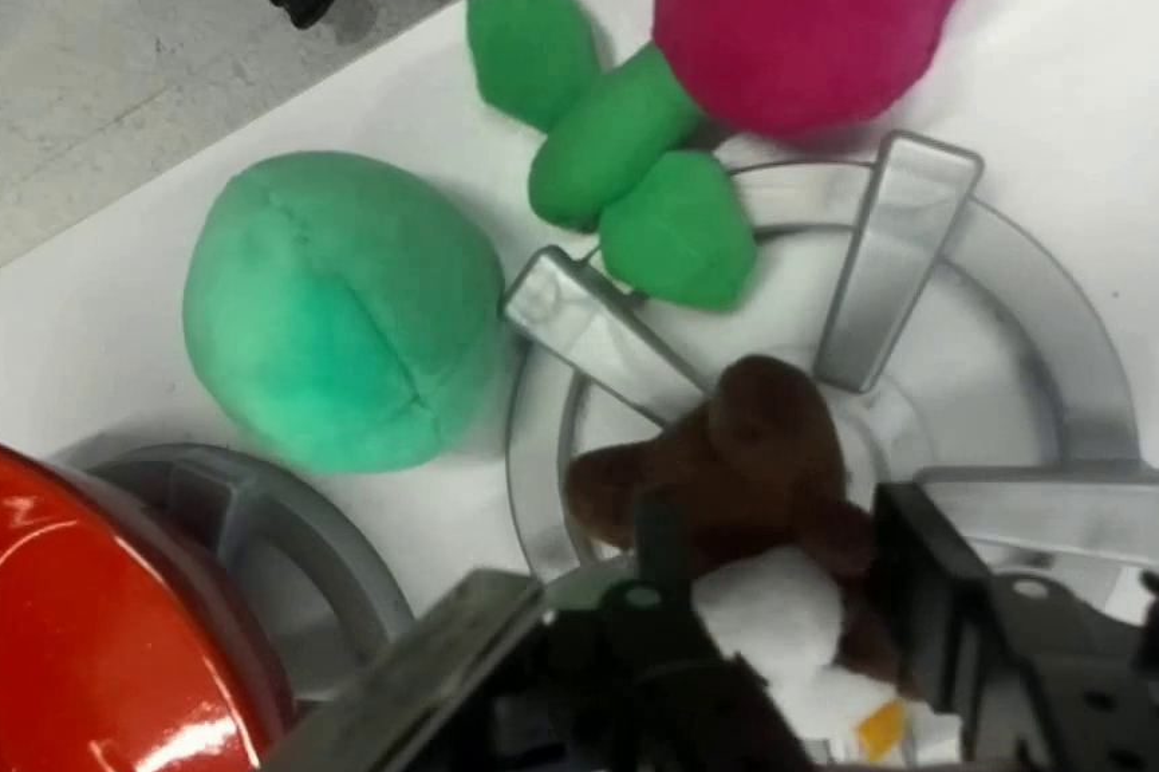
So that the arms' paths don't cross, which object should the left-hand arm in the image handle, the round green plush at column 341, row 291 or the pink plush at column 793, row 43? the round green plush
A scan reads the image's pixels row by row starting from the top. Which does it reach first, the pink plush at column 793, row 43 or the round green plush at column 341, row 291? the pink plush
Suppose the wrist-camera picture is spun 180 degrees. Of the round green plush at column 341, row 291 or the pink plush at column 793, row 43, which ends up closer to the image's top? the round green plush
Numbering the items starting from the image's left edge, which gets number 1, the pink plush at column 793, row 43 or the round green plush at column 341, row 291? the round green plush
